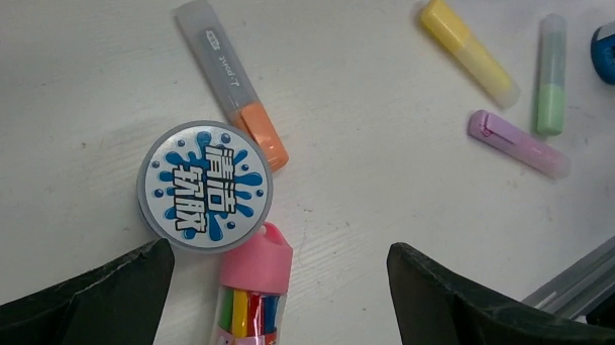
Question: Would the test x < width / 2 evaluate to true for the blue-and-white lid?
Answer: Yes.

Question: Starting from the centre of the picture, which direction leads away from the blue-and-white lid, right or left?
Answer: Right.

